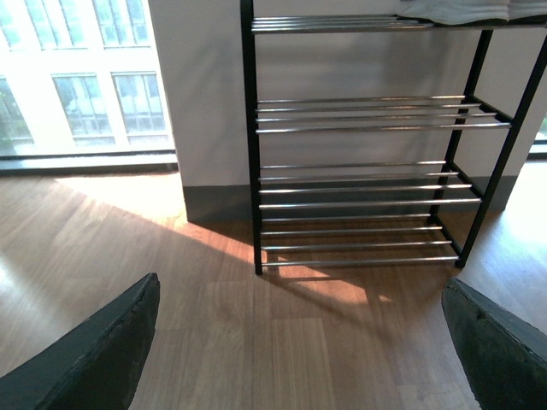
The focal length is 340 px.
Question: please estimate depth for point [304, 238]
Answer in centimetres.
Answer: 91.6 centimetres

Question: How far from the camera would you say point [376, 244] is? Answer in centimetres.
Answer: 86.9 centimetres

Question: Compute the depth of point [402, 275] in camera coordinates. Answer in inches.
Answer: 31.6 inches

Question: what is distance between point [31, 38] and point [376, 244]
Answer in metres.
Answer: 1.239 metres

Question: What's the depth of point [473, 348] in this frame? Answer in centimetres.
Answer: 8.5 centimetres

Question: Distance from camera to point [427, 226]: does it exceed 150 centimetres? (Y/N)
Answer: N

